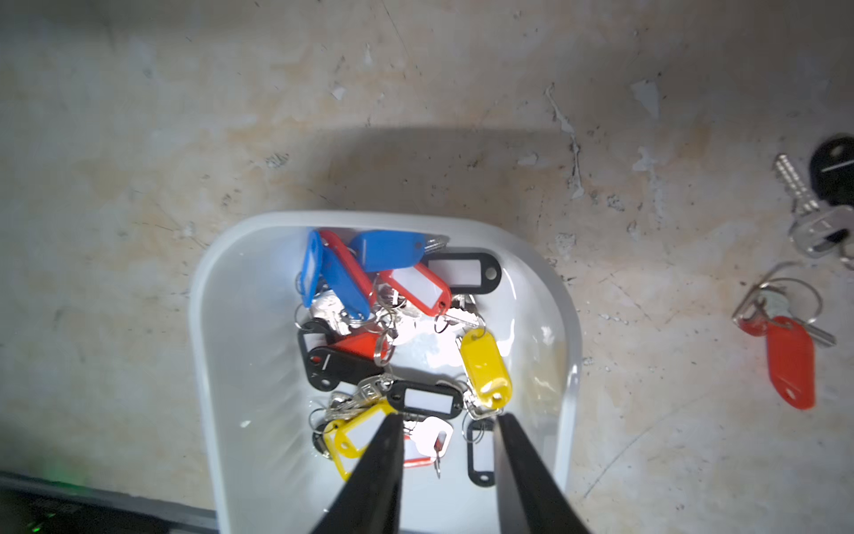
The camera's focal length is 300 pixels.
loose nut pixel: No loose nut visible
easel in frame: NO
